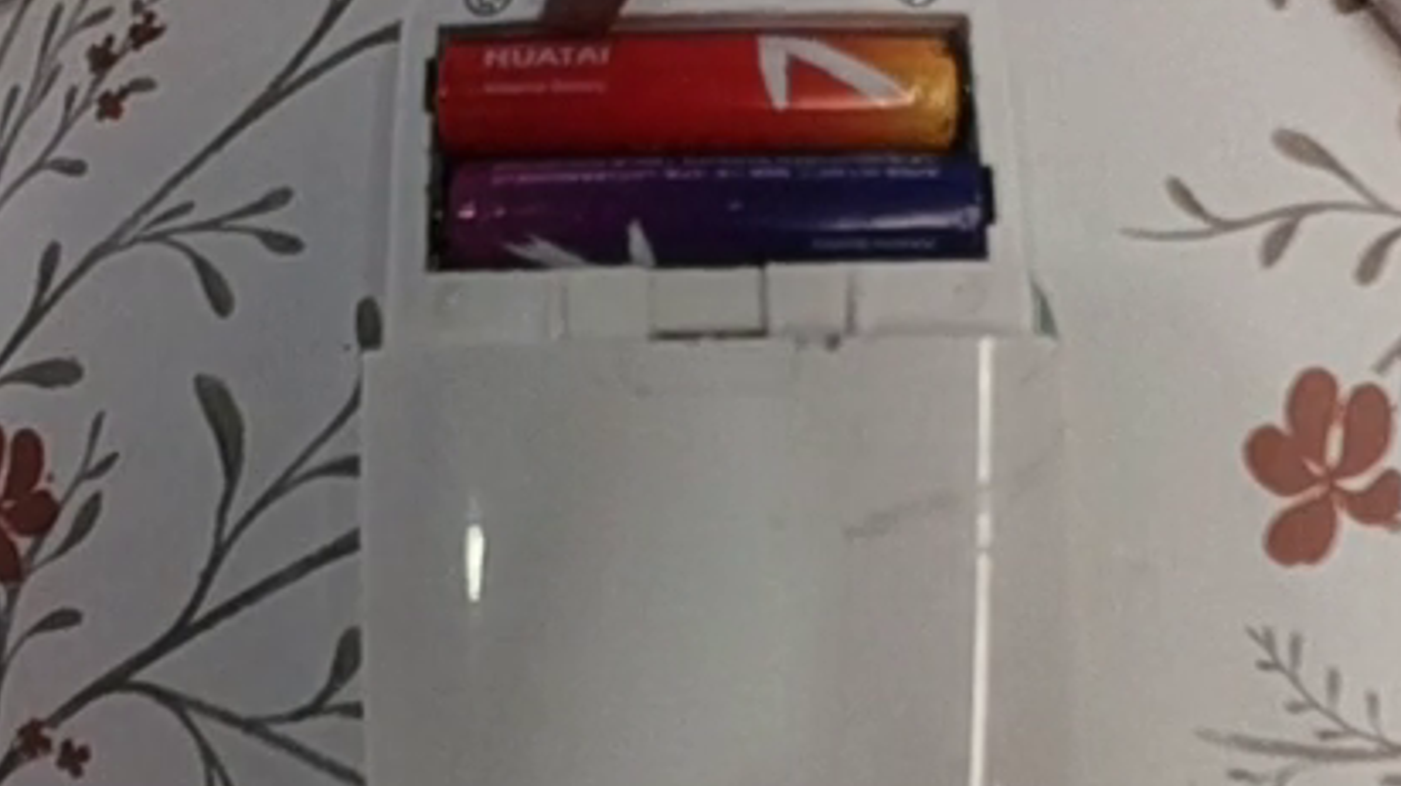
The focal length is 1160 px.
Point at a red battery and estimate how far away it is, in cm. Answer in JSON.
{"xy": [756, 86], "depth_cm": 9.0}
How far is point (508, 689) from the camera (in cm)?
8.1
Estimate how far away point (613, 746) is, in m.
0.081
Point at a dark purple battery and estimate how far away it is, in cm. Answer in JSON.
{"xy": [562, 212], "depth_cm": 8.9}
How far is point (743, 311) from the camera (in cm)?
8.8
